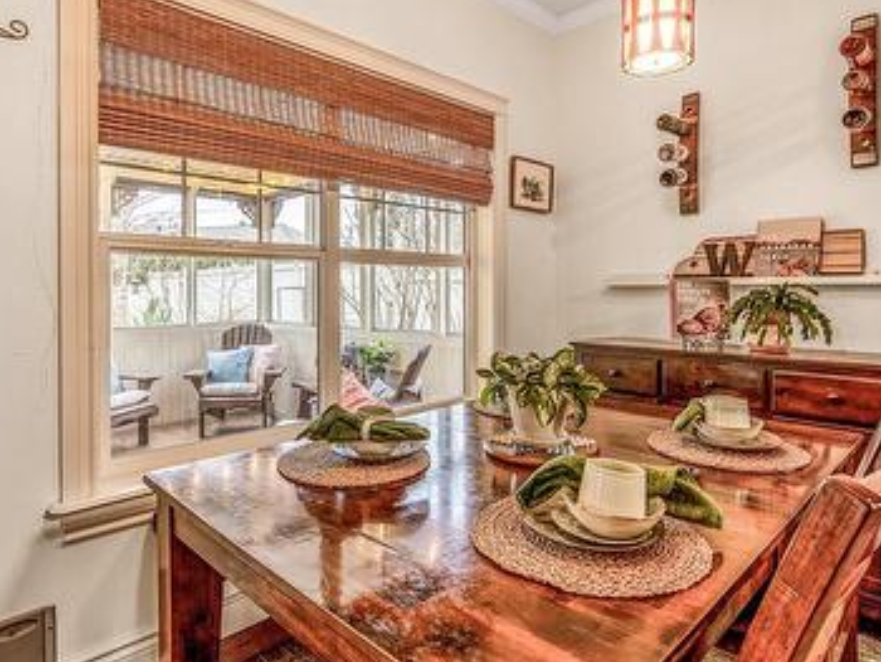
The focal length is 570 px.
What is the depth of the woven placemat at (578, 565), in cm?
84.9
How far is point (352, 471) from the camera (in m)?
1.240
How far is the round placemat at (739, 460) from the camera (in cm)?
134.5
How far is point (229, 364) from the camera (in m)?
2.152
